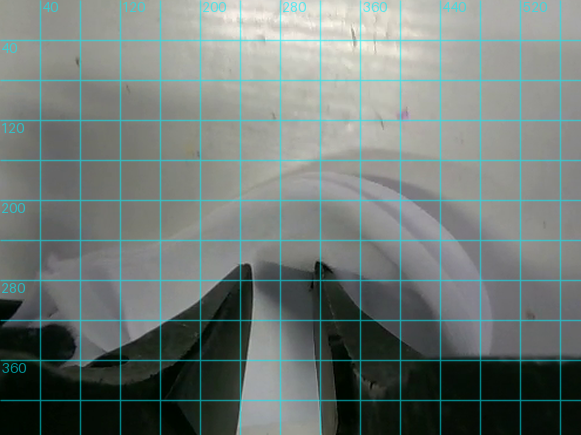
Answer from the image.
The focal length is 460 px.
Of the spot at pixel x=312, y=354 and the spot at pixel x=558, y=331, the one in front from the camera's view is the spot at pixel x=558, y=331.
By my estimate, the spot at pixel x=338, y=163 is 14.2 centimeters from the camera.
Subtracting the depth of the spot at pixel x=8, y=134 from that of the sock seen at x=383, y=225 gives -6.1 centimeters.
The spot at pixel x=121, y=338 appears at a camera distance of 19.0 centimeters.
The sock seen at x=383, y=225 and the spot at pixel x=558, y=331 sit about 5.7 centimeters from each other.
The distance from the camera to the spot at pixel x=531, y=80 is 11.6 centimeters.
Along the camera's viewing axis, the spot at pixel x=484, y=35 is 11.8 centimeters out.
